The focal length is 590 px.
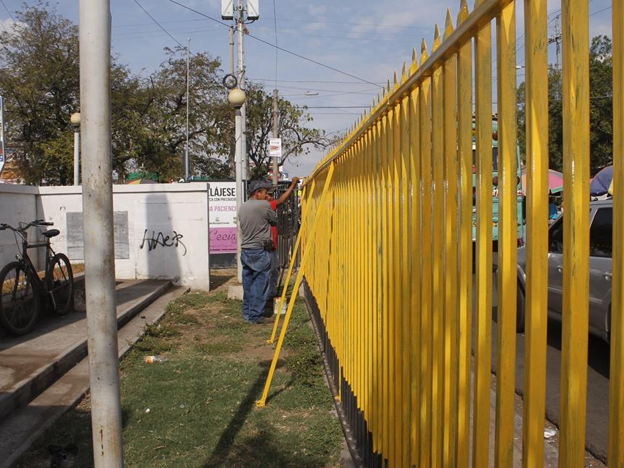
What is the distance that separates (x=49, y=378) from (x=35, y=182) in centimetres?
2488

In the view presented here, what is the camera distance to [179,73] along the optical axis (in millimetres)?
33350

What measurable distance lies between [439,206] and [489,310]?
19.0 inches

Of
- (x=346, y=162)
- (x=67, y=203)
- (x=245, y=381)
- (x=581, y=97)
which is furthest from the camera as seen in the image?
(x=67, y=203)

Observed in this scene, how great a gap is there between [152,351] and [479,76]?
5748 millimetres

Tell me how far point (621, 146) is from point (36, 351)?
19.7 feet

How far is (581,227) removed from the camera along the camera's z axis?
111 cm

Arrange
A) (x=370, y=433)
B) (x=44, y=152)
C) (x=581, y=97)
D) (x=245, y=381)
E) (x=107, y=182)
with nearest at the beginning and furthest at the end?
(x=581, y=97), (x=107, y=182), (x=370, y=433), (x=245, y=381), (x=44, y=152)

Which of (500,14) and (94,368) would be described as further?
(94,368)

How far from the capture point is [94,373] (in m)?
2.04

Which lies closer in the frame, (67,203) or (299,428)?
(299,428)

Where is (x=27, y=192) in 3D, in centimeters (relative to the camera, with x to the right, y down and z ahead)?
(-529, -78, 1082)

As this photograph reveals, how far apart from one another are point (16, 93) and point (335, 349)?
25.5 m

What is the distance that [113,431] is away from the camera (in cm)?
207

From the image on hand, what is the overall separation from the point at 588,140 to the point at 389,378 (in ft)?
5.75

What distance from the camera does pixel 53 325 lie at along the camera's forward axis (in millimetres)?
7195

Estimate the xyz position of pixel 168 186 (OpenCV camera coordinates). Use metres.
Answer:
(-2.82, -0.94, 11.52)

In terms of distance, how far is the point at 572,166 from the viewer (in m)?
1.12

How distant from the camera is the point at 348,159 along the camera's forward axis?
13.4ft

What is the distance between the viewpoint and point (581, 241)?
3.66 ft

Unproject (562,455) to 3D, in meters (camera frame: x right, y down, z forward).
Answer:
(0.49, 0.43, 1.15)

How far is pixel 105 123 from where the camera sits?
2012 mm

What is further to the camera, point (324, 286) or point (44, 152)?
point (44, 152)
